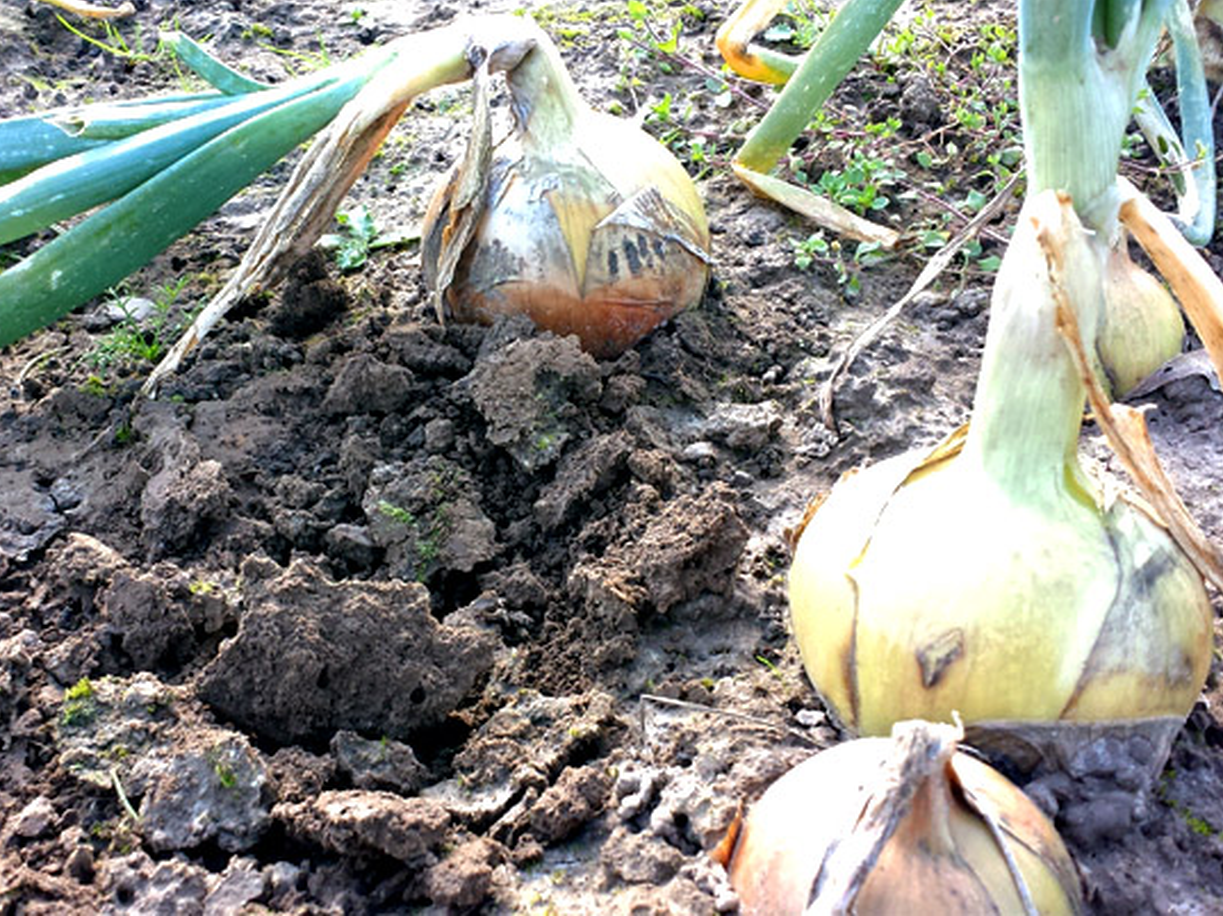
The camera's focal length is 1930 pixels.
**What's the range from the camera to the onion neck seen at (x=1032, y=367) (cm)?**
41 centimetres

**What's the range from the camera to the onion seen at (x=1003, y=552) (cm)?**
41 centimetres

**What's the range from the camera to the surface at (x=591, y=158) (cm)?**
55 centimetres

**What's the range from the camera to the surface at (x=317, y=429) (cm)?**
55 centimetres

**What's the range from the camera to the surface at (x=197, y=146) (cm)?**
55 centimetres

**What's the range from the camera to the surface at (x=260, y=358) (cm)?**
58 centimetres

